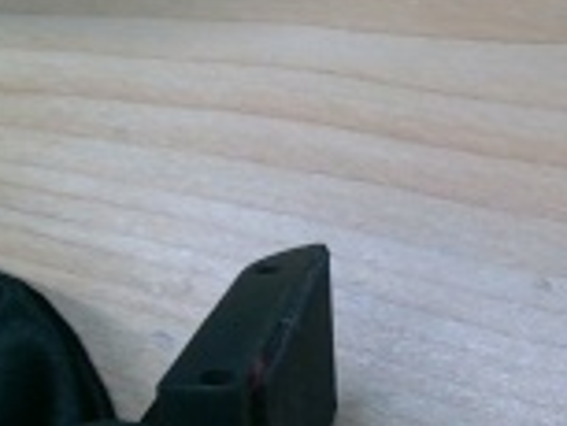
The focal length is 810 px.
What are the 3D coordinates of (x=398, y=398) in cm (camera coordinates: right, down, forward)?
(1.6, 2.6, 10.9)

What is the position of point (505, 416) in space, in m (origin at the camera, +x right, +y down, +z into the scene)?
(0.030, 0.028, 0.105)

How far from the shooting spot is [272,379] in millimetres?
71

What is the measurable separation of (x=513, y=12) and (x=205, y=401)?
105mm

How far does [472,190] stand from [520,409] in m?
0.037

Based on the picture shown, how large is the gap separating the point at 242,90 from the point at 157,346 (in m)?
0.049

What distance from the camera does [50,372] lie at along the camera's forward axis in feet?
0.320

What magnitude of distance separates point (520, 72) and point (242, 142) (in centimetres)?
4.9

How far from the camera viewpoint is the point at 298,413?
0.079 m

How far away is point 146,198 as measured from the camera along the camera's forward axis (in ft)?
0.444

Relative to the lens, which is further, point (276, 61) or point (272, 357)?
point (276, 61)

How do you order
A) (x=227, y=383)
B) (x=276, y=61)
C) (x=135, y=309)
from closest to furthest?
(x=227, y=383), (x=135, y=309), (x=276, y=61)

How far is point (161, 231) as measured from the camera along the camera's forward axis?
0.430 ft

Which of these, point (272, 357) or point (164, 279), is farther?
point (164, 279)

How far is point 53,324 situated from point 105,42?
2.62 inches

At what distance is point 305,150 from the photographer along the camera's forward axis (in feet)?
0.446

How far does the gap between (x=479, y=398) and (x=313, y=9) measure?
0.266ft

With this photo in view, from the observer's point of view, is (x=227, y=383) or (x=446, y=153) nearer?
(x=227, y=383)

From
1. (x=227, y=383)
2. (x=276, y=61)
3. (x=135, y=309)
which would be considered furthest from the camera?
(x=276, y=61)

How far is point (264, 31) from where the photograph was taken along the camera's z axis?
153 millimetres

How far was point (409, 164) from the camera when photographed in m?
0.131

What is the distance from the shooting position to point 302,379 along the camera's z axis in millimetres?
81

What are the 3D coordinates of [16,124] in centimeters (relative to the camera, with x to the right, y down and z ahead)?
(-4.3, -1.4, 14.9)
